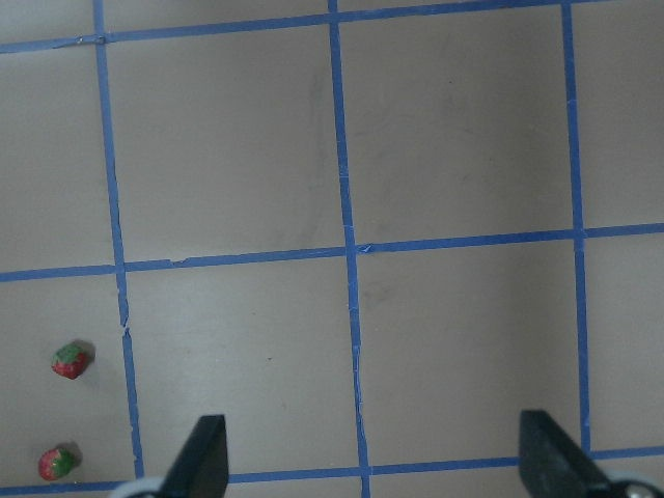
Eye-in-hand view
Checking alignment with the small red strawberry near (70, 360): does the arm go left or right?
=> I'd say left.
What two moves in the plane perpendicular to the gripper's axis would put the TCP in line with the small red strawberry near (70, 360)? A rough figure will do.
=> It's 0.29 meters left and 0.09 meters down.
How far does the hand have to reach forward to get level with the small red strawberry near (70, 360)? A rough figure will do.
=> The small red strawberry near (70, 360): 0.32 meters.
